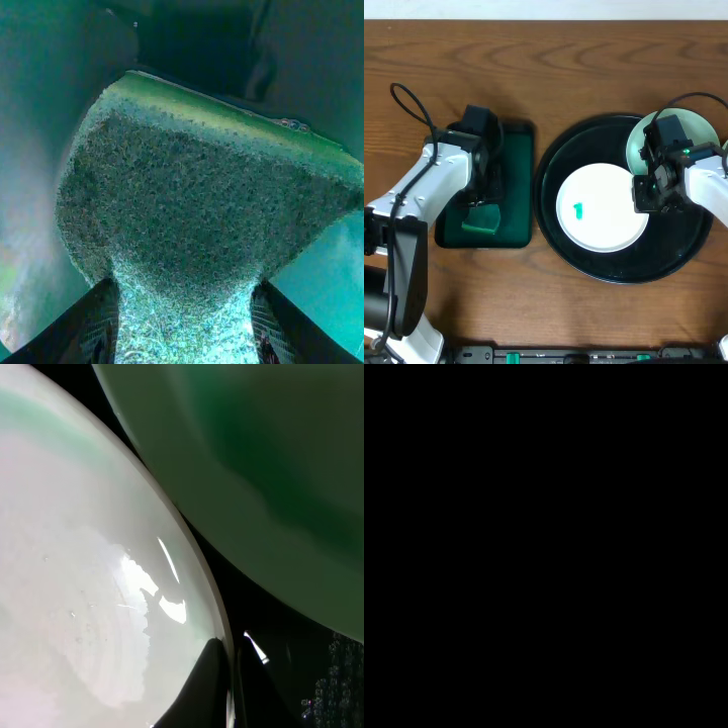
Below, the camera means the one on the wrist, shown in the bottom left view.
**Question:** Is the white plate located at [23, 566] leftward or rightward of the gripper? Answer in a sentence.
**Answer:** To grasp the white plate located at [23, 566], the jaws have to slide left.

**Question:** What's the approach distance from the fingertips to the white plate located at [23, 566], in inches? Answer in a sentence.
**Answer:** The white plate located at [23, 566] lies ahead of the gripper tips, along the gripper axis, by 0.7in.

